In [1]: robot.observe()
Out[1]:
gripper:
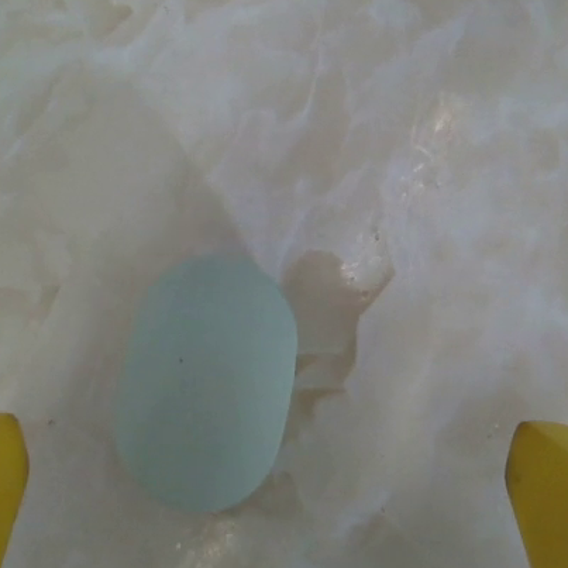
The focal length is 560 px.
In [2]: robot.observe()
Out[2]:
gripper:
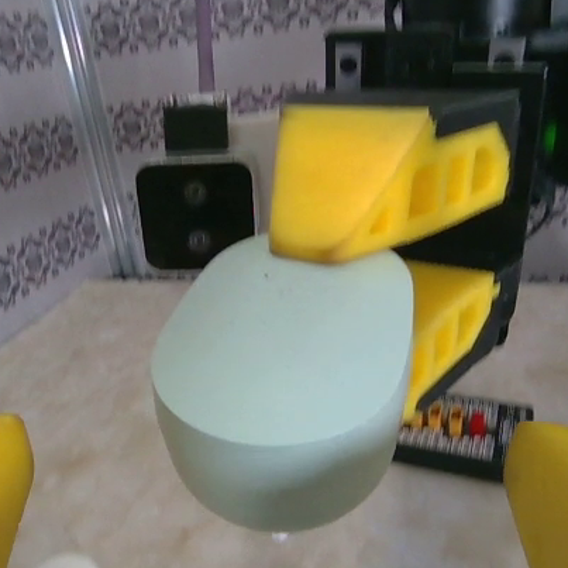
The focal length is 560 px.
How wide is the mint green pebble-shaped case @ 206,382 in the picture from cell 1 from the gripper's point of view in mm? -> 40 millimetres
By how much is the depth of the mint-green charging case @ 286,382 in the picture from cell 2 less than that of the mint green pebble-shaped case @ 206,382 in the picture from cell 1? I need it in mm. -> 48 millimetres
